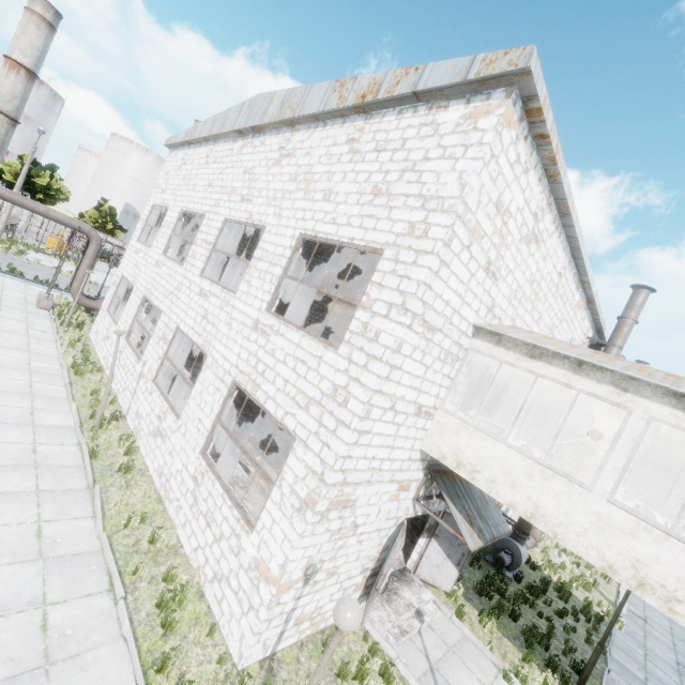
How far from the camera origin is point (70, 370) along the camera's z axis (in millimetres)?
13828

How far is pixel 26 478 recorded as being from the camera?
7.88 m

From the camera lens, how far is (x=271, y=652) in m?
6.53

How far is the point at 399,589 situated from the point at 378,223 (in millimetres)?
9539

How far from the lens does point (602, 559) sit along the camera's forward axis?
17.6 ft

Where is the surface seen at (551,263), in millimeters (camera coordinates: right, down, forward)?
(5661, -2128, 9266)

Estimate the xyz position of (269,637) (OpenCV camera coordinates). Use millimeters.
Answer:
(-1349, 5425, 6301)

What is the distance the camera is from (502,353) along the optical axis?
7.14 m

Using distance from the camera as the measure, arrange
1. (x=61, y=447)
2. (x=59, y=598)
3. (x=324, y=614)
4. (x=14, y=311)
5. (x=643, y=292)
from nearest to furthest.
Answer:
1. (x=59, y=598)
2. (x=324, y=614)
3. (x=61, y=447)
4. (x=643, y=292)
5. (x=14, y=311)

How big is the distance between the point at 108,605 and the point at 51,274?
31882 mm

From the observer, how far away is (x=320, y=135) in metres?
9.04

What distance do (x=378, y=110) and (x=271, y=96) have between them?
521cm

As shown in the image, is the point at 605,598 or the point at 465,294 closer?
the point at 465,294

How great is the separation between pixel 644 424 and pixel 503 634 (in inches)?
346

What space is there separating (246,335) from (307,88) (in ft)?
23.4

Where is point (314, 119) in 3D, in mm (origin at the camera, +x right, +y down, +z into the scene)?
(-769, -6047, 9281)

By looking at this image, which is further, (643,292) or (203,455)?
(643,292)

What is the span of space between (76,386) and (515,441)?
1523cm

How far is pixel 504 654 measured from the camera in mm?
9398

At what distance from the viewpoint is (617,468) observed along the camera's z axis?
553 cm

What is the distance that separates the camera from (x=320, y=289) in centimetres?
742

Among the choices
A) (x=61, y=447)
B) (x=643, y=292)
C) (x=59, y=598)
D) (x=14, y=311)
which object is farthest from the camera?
(x=14, y=311)

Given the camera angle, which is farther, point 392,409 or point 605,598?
point 605,598
